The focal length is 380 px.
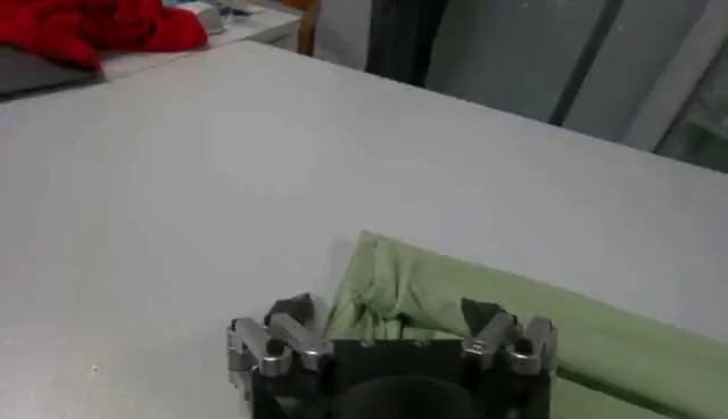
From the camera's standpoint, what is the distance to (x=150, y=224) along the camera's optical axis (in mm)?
258

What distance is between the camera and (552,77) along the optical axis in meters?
1.660

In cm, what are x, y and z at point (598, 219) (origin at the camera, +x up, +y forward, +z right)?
(-0.5, 37.7, 23.6)

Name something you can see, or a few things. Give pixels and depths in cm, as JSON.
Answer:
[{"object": "T-shirt", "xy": [547, 307], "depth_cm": 24.3}]

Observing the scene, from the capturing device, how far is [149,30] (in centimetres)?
51.3

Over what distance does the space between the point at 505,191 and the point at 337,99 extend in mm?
252

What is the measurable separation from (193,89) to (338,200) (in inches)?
10.29

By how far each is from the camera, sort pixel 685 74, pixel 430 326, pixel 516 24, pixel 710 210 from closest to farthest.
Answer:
pixel 430 326, pixel 710 210, pixel 685 74, pixel 516 24

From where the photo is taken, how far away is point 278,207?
29.8 cm

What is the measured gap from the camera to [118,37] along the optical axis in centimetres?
48.4

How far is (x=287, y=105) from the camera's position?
1.510 feet

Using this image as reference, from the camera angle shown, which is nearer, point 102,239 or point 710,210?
point 102,239

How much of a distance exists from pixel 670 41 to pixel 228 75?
5.834 feet

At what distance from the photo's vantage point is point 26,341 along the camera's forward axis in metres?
0.181

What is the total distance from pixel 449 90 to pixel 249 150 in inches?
63.87

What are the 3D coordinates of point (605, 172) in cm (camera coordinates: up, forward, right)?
(5.3, 47.5, 30.6)

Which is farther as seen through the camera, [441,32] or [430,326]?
[441,32]

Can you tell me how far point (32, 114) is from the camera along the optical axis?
340 millimetres
